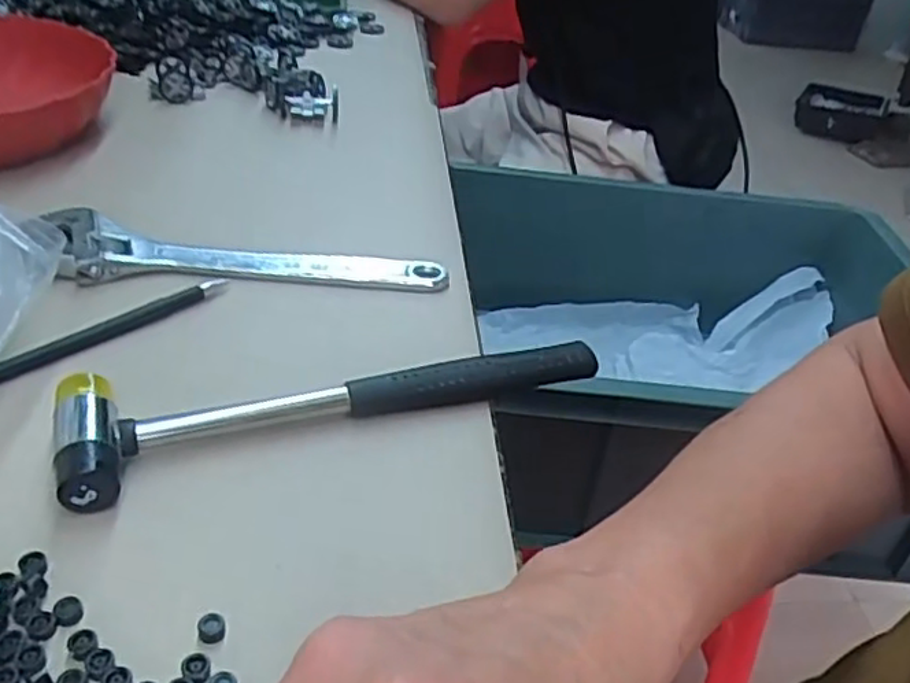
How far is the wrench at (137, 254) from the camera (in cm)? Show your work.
Edge pixels: (61, 256), (444, 267)
True size across the line of sight ≈ 22.5 cm
Apparent size = √((444 - 61)² + (267 - 256)²) = 383 px
Focal length ≈ 790 px
Depth = focal length × true size / apparent size = 790 × 22.5 / 383 = 46.4 cm
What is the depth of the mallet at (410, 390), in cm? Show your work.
Edge pixels: (54, 407), (596, 373)
True size across the line of sight ≈ 25.2 cm
Apparent size = √((596 - 54)² + (407 - 373)²) = 543 px
Depth = focal length × true size / apparent size = 790 × 25.2 / 543 = 36.7 cm
